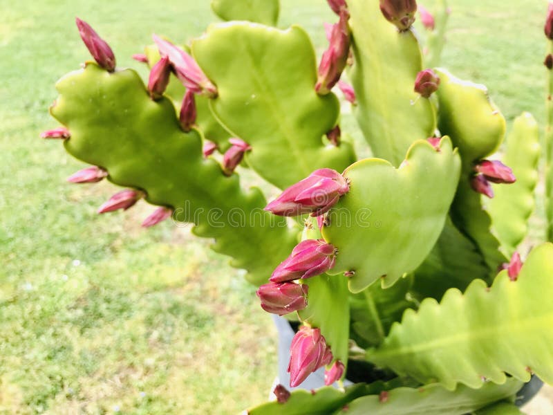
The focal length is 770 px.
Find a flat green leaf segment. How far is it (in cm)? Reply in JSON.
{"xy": [167, 164], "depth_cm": 35.3}
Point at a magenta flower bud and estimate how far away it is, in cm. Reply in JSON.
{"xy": [311, 194], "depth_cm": 26.3}
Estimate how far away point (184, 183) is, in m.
0.363
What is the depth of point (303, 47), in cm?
35.1
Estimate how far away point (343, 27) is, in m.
0.343
